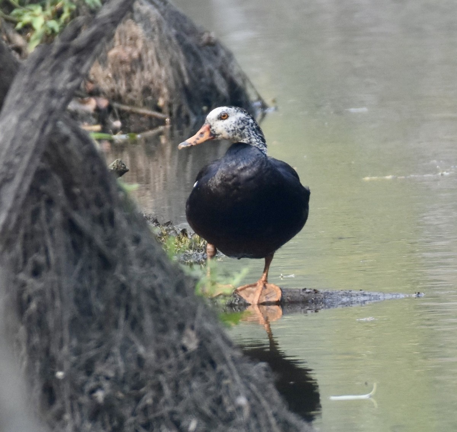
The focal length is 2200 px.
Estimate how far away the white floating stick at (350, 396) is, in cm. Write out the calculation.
Endpoints: (329, 399), (376, 385)
Actual size ≈ 21.6 cm
Size in pixels = √((376 - 329)² + (399 - 385)²) = 49 px
Depth = focal length × actual size / size in pixels = 2200 × 21.6 / 49 = 969.8 cm
